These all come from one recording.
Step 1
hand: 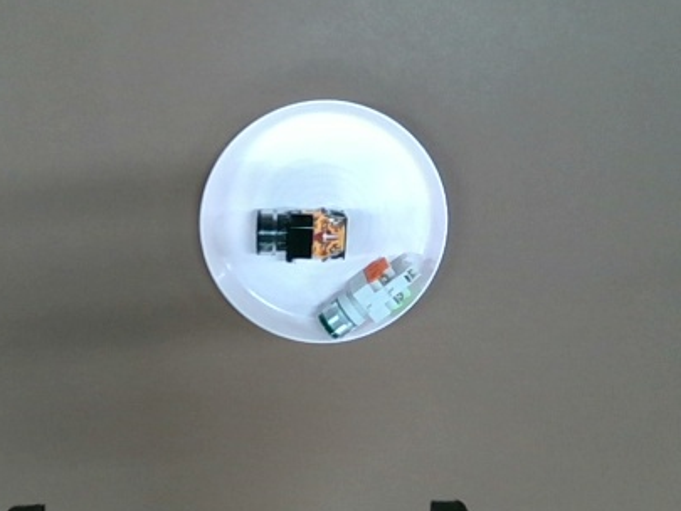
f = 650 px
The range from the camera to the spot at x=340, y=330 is 49.6cm.
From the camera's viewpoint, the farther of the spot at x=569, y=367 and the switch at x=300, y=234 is the spot at x=569, y=367.
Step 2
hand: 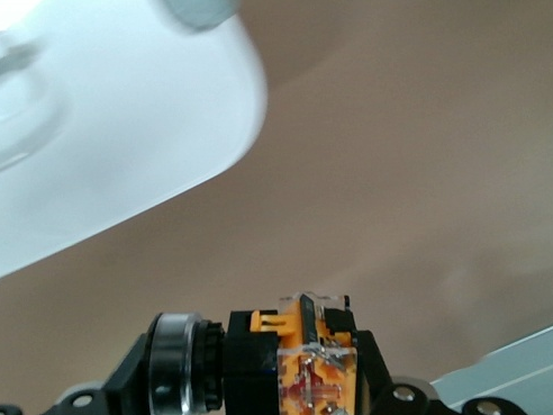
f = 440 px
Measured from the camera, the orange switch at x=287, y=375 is 12.9cm away.
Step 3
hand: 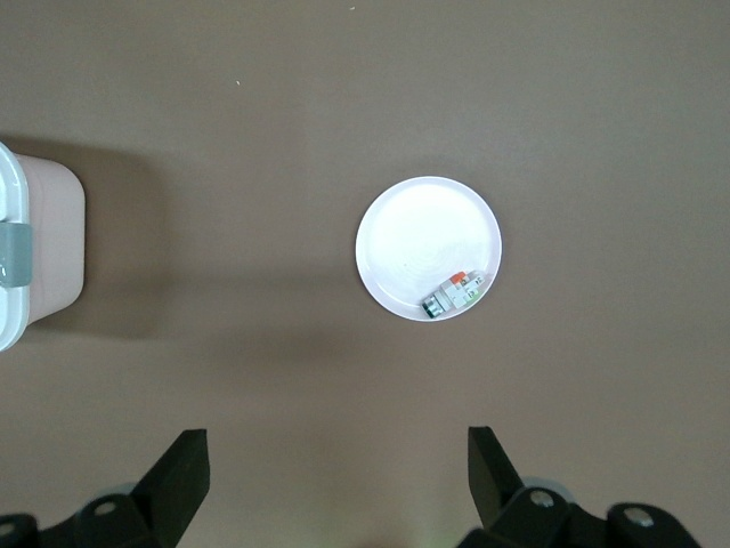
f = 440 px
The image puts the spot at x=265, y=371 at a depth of 61.3cm.
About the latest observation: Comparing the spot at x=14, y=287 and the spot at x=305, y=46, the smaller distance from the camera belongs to the spot at x=14, y=287.
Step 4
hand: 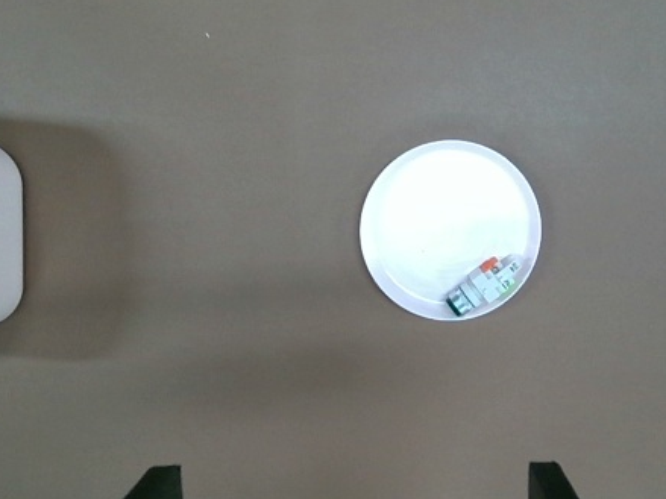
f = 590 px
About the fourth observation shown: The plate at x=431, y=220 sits 60.6cm from the camera.
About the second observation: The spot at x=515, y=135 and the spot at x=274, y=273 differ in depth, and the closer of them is the spot at x=515, y=135.
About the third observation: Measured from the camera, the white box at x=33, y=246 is 47.6cm away.
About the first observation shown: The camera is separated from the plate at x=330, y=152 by 48.9cm.
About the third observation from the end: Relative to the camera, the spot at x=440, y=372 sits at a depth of 71.4cm.
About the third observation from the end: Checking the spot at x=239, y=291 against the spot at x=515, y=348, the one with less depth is the spot at x=239, y=291.
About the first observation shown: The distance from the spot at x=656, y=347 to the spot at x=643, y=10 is 25.9cm.
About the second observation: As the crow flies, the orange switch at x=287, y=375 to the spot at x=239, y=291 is 44.7cm.
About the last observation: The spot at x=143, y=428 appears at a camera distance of 68.2cm.
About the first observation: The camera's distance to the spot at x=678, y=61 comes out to 49.3cm.
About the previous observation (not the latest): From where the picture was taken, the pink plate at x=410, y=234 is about 57.3cm away.
